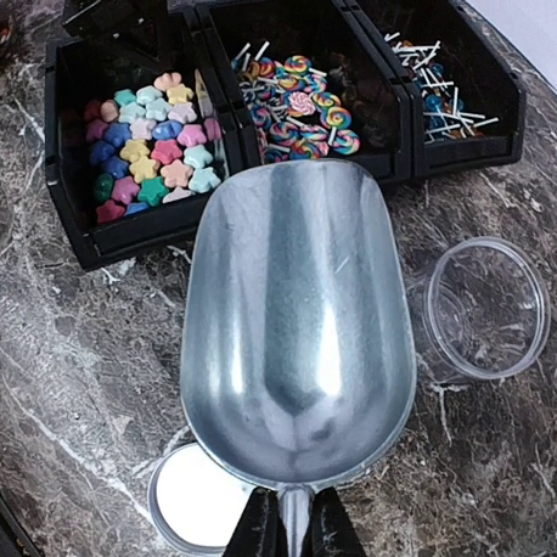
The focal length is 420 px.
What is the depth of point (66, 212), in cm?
22.6
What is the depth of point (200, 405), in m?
0.099
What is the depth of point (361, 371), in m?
0.105
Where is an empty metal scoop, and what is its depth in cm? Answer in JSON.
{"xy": [297, 316], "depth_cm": 11.3}
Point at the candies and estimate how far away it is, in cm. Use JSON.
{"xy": [151, 146], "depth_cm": 30.4}
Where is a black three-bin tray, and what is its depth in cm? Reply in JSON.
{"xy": [147, 231], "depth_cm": 25.4}
